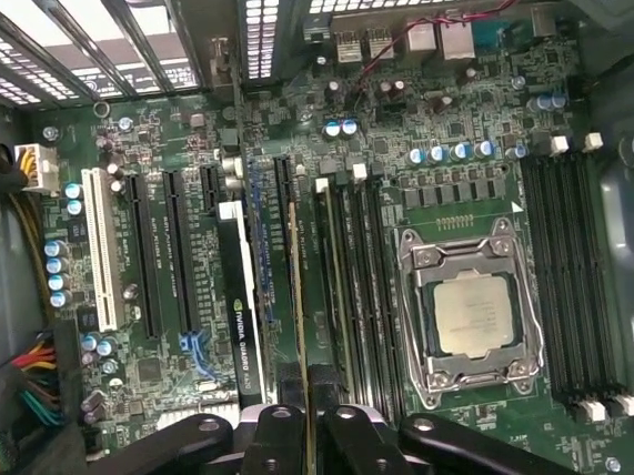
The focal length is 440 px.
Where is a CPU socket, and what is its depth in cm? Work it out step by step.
Pixel: (475, 314)
Opposite edges: (457, 240), (480, 387)
Span in pixels = √((480 - 457)² + (387 - 240)²) = 149 px
True span ≈ 8.4 cm
Distance = focal length · true span / span in pixels = 440 · 8.4 / 149 = 24.8 cm
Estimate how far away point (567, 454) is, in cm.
25.3
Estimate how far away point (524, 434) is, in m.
0.25
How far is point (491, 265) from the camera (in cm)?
24.8
